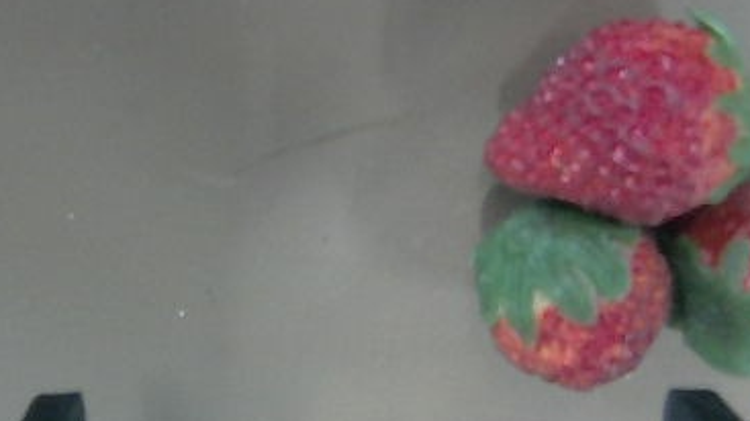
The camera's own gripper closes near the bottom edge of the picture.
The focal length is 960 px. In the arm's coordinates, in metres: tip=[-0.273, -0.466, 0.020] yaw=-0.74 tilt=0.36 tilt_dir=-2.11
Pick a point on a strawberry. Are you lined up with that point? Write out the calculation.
Strawberry: at (638, 127)
Going straight down, the gripper lands at: (353, 313)
Error right in the picture: about 0.040 m
Error up in the picture: about 0.050 m
Picture right, in the arm's axes = (cos(yaw), sin(yaw)) = (cos(-0.74), sin(-0.74)) = (0.738, -0.674)
Picture up, in the arm's axes = (-sin(yaw), cos(yaw)) = (0.674, 0.738)
Move = error right * picture right + error up * picture up = 0.040 * (0.738, -0.674) + 0.050 * (0.674, 0.738) = (0.063, 0.010) m
New position = tip + move = (-0.273, -0.466) + (0.063, 0.010) = (-0.210, -0.456) m
Length of the move = sqrt(0.063^2 + 0.010^2) = 0.064 m
Lined up (within 0.02 m)? 0.064 >= 0.02, so no
